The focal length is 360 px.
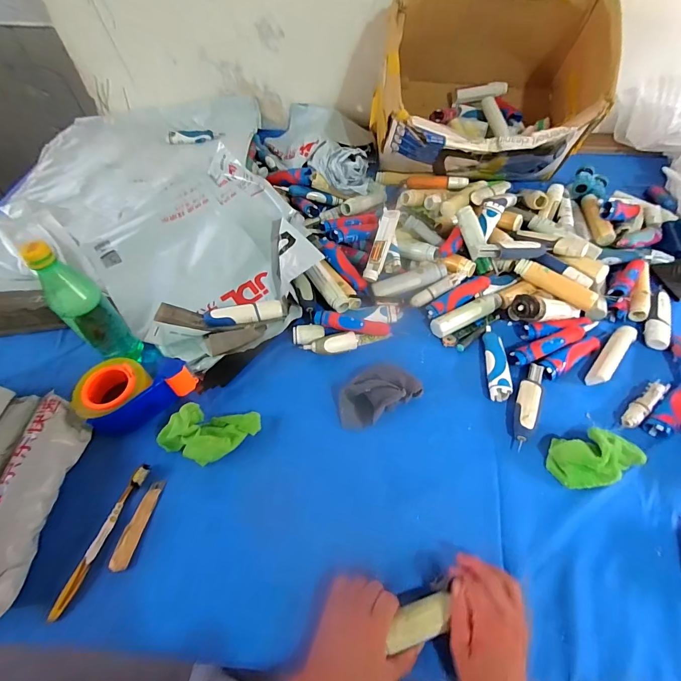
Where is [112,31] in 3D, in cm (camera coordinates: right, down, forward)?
(-56.7, -77.0, 90.8)

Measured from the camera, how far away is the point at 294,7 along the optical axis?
87.1 centimetres

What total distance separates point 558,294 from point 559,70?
63.1 cm

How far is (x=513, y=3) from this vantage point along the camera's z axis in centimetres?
78.4

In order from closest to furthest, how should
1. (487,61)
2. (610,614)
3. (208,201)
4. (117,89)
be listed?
(610,614) < (208,201) < (487,61) < (117,89)

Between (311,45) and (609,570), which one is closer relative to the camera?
(609,570)

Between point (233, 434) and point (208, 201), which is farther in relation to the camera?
point (208, 201)

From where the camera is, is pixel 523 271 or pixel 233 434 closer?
pixel 233 434

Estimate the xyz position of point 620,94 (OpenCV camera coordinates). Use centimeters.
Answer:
(72.2, -63.4, 93.8)

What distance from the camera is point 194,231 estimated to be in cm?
75.2

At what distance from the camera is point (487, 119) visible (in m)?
0.890

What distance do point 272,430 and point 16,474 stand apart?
33.0 cm

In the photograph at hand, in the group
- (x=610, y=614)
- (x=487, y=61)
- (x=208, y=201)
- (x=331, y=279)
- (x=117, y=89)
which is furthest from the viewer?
(x=117, y=89)

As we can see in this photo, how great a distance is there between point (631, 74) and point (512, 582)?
1.206 meters

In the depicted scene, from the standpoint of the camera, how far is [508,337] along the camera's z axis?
2.075 feet

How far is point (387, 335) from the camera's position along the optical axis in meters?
0.642

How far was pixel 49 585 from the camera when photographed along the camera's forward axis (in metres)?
0.439

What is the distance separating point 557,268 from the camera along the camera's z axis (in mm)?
667

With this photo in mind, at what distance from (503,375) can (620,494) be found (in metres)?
0.214

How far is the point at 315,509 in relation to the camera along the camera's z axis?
49.5cm

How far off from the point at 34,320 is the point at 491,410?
2.683 ft

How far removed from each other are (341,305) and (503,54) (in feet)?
2.535

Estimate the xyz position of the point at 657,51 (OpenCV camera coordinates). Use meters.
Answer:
(0.766, -0.699, 0.881)
